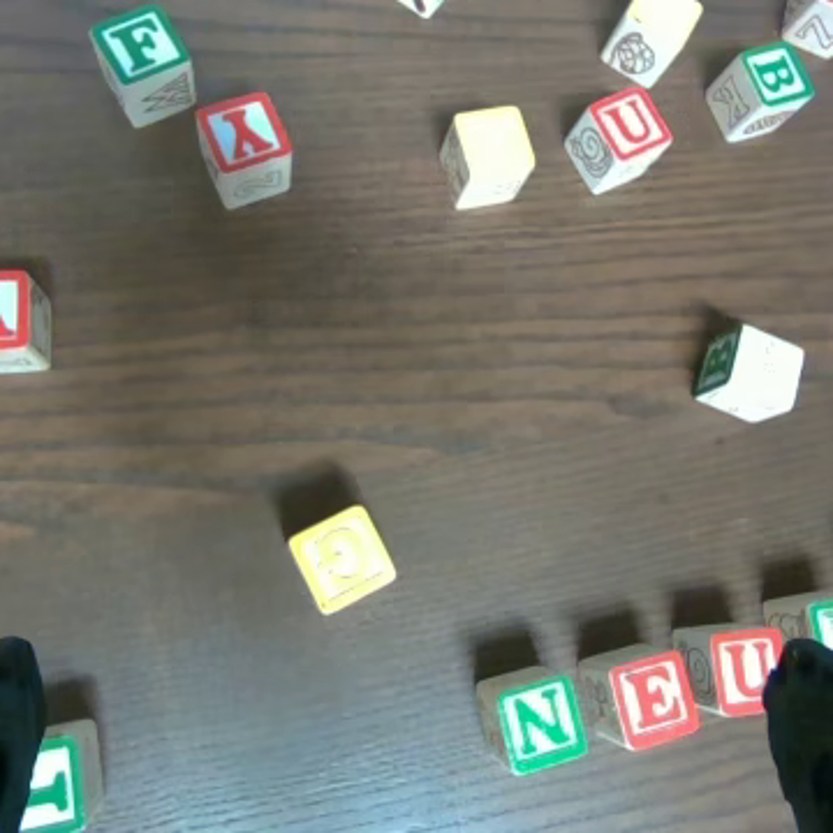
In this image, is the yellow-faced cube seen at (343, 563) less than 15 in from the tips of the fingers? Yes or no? Yes.
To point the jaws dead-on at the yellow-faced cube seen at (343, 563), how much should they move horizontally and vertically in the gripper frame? Left: 0.8 in and down: 3.7 in.
